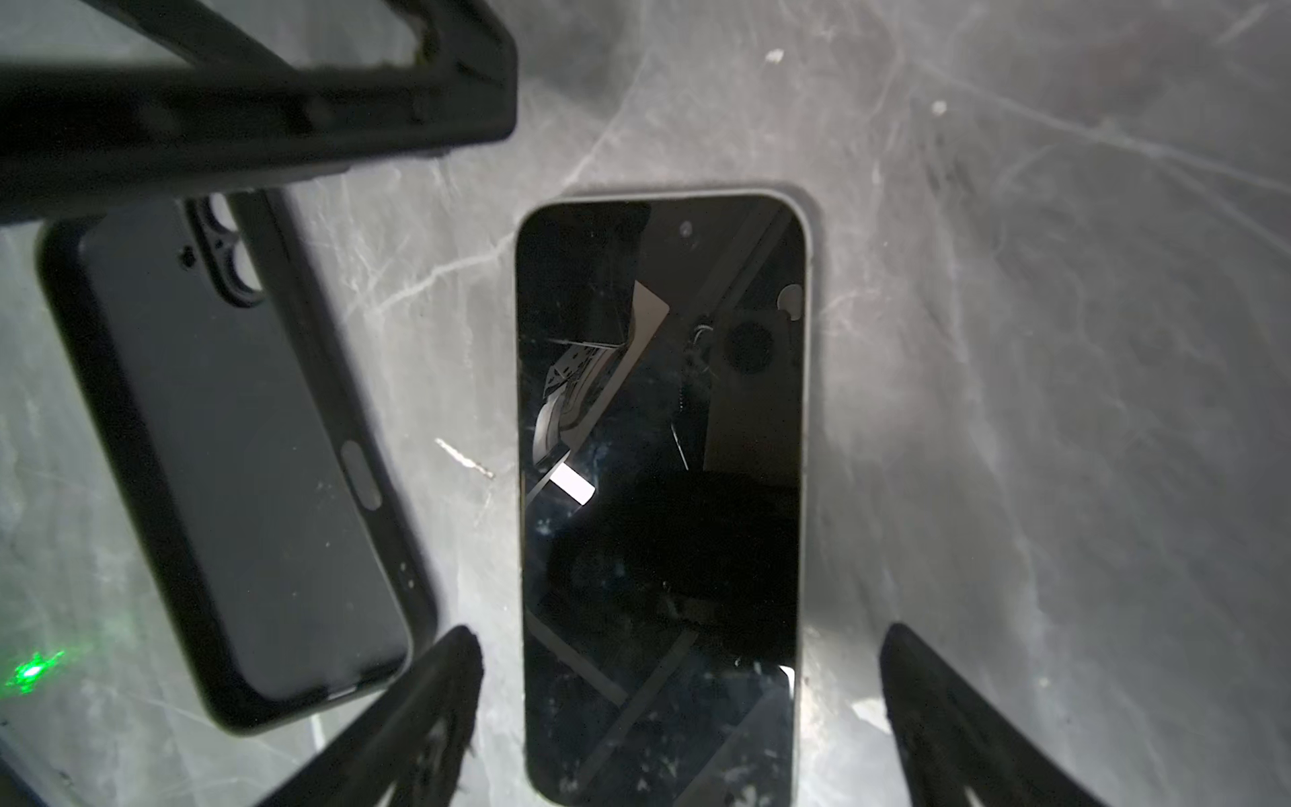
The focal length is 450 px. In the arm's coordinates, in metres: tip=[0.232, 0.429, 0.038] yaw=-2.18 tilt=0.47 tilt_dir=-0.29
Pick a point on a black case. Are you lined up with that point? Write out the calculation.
Black case: at (230, 454)
Spot straight below the gripper: (683, 594)
Error right in the picture ≈ -0.136 m
Error up in the picture ≈ 0.032 m
Picture right, in the arm's axes = (cos(yaw), sin(yaw)) = (cos(-2.18), sin(-2.18)) = (-0.572, -0.820)
Picture up, in the arm's axes = (-sin(yaw), cos(yaw)) = (0.820, -0.572)
Move = error right · picture right + error up · picture up = -0.136 · (-0.572, -0.820) + 0.032 · (0.820, -0.572) = (0.104, 0.093) m
Target = tip + move = (0.232, 0.429) + (0.104, 0.093) = (0.336, 0.522) m
Distance to move = √(0.104² + 0.093²) = 0.140 m
Lined up (within 0.02 m)? 0.140 ≥ 0.02, so no
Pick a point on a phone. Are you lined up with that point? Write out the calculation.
Phone: at (659, 489)
Spot straight below the gripper: (683, 594)
Error right in the picture ≈ -0.006 m
Error up in the picture ≈ 0.025 m
Picture right, in the arm's axes = (cos(yaw), sin(yaw)) = (cos(-2.18), sin(-2.18)) = (-0.572, -0.820)
Picture up, in the arm's axes = (-sin(yaw), cos(yaw)) = (0.820, -0.572)
Move = error right · picture right + error up · picture up = -0.006 · (-0.572, -0.820) + 0.025 · (0.820, -0.572) = (0.024, -0.009) m
Target = tip + move = (0.232, 0.429) + (0.024, -0.009) = (0.256, 0.420) m
Distance to move = √(0.024² + (-0.009)²) = 0.026 m
Lined up (within 0.02 m)? 0.026 ≥ 0.02, so no
